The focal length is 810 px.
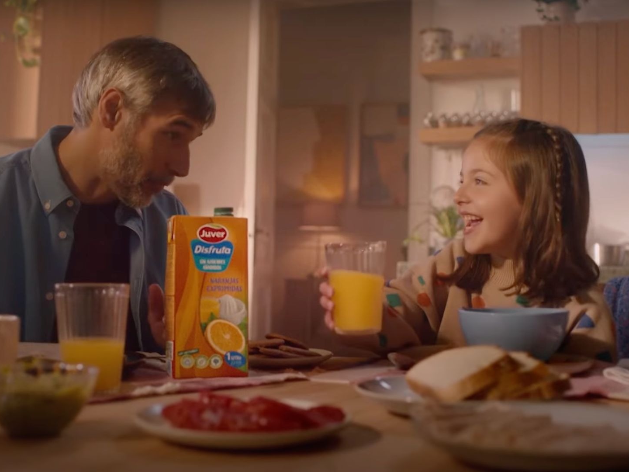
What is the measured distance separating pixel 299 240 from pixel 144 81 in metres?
4.47

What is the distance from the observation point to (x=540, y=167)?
1.68 meters

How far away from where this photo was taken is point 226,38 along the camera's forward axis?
4864 mm

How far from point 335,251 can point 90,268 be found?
33.9 inches

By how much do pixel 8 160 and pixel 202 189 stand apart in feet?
9.59

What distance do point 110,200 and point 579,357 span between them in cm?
117

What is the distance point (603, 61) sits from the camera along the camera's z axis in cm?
413

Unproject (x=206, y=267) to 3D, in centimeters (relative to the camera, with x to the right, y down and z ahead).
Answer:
(-15, 4, 114)

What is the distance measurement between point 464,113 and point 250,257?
1404mm

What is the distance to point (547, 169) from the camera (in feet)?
5.54

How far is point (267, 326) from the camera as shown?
16.1ft

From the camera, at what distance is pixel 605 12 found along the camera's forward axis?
14.5ft

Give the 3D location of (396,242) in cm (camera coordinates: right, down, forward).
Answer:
(61, 5, 604)

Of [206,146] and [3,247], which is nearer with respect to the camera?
[3,247]

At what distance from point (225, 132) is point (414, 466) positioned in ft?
13.9

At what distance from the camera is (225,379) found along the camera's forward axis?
44.1 inches

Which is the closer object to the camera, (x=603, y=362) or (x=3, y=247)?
(x=603, y=362)

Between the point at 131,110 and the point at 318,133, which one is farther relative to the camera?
the point at 318,133

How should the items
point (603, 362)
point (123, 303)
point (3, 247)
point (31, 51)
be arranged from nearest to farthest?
point (123, 303), point (603, 362), point (3, 247), point (31, 51)

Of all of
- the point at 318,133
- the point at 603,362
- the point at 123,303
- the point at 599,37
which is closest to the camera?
the point at 123,303

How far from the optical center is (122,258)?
1.93 meters

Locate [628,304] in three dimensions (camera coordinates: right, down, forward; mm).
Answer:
(635, 138, 1660)

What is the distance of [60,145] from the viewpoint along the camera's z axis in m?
2.02
